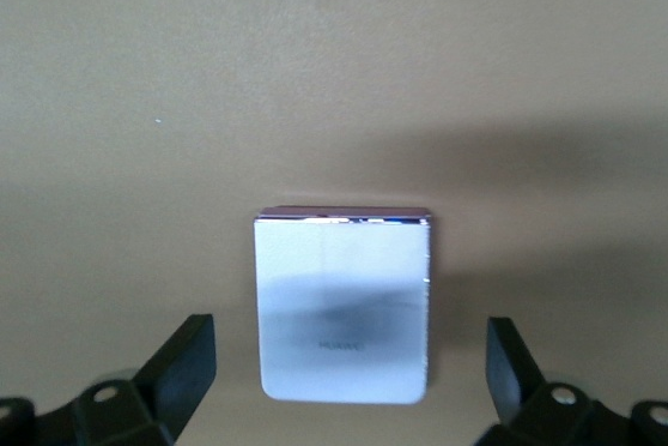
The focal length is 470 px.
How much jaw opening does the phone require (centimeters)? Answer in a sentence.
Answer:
I'd put it at 7.4 cm.
